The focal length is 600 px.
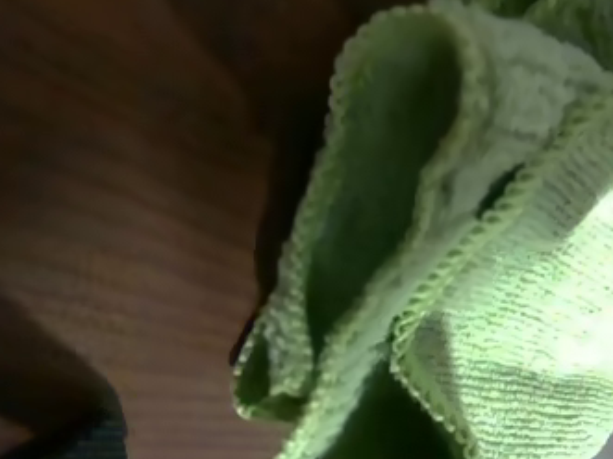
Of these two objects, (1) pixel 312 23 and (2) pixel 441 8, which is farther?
(1) pixel 312 23

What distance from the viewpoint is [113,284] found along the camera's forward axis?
9.1 centimetres

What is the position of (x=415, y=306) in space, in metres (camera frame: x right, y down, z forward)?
(0.016, 0.011, 0.088)

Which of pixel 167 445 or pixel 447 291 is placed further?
pixel 167 445

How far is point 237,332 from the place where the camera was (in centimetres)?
11.3

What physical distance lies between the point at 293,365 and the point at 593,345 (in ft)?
0.29

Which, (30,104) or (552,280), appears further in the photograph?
(552,280)

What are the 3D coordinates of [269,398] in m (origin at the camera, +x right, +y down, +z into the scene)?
(-0.006, 0.030, 0.109)

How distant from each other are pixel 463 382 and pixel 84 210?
0.247 feet

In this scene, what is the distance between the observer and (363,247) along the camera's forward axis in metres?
0.09

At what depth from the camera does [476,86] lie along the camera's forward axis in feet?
0.23

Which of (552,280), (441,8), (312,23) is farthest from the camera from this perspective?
(552,280)

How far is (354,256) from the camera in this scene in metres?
0.09

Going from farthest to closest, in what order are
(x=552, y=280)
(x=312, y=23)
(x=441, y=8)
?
1. (x=552, y=280)
2. (x=312, y=23)
3. (x=441, y=8)

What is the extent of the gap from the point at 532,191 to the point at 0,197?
0.07 m

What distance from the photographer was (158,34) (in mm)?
77

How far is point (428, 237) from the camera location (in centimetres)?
7.9

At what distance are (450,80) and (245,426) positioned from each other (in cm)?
8.6

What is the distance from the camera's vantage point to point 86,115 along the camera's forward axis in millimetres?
77

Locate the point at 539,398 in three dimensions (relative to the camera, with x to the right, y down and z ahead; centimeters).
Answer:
(5.5, 4.0, 13.7)

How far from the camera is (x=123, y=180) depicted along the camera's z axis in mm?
84

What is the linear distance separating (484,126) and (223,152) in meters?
0.04
